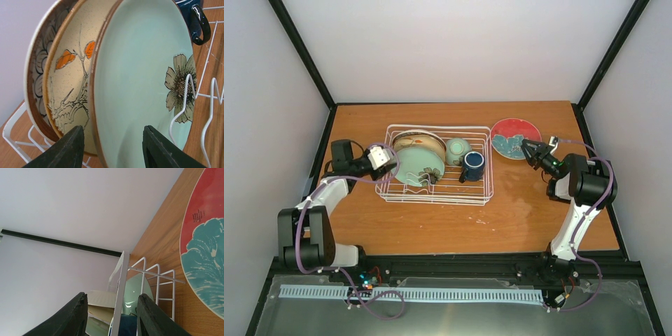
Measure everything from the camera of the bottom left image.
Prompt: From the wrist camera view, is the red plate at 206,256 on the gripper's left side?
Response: nope

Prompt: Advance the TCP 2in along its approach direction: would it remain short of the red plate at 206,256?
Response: yep

